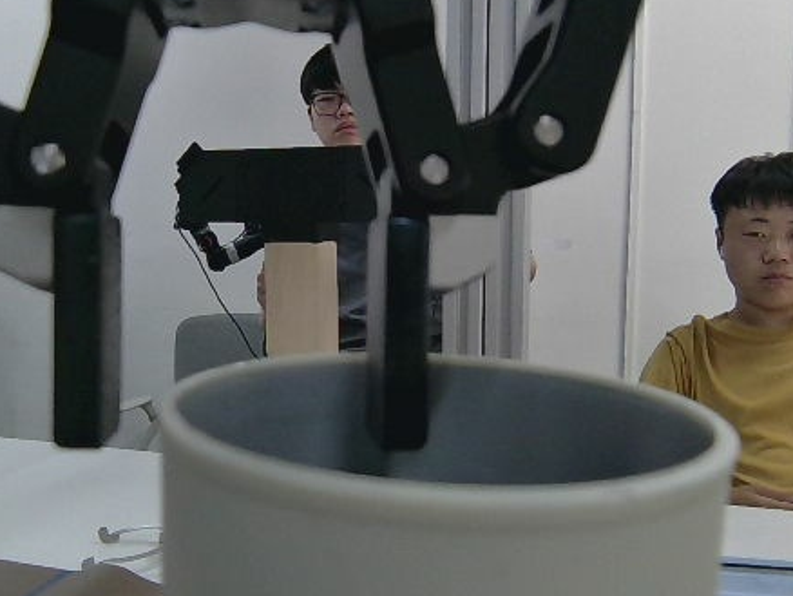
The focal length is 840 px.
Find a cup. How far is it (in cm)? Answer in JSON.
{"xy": [511, 586], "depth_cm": 8.9}
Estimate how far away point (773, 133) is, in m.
2.287
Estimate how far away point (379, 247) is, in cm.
14.3
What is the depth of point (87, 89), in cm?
13.4
